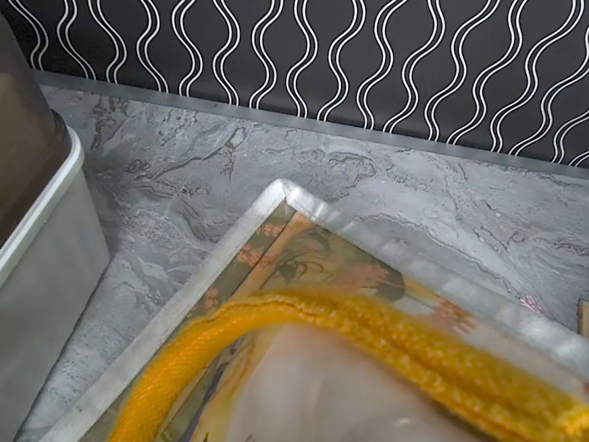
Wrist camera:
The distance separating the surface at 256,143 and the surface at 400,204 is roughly 0.16 m.
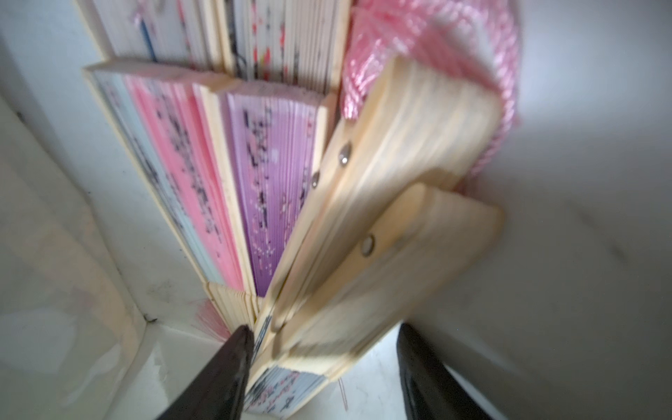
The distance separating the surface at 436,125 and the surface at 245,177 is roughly 0.05 m.
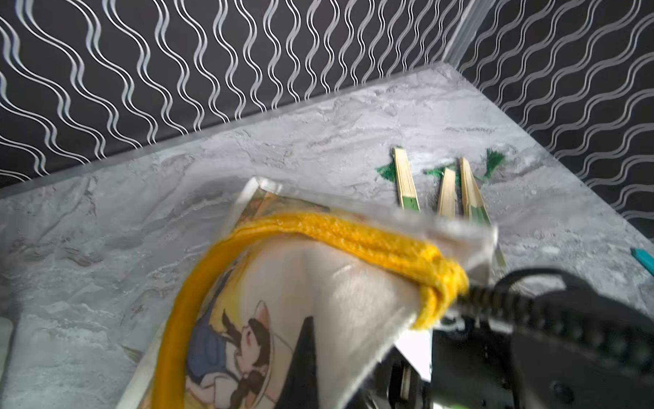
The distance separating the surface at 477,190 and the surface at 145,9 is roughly 0.58 m.
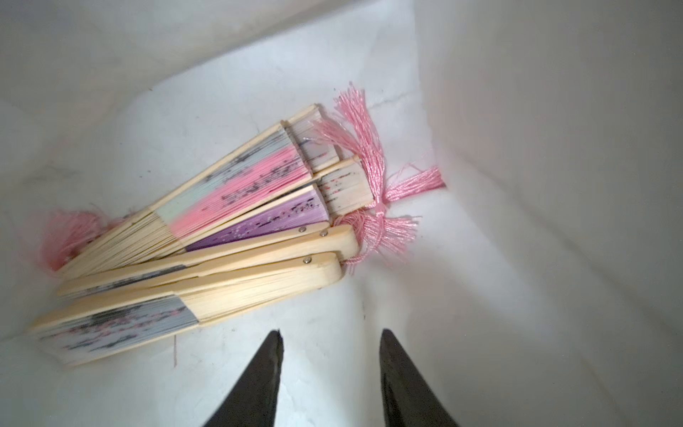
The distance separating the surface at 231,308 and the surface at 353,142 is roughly 0.12 m.
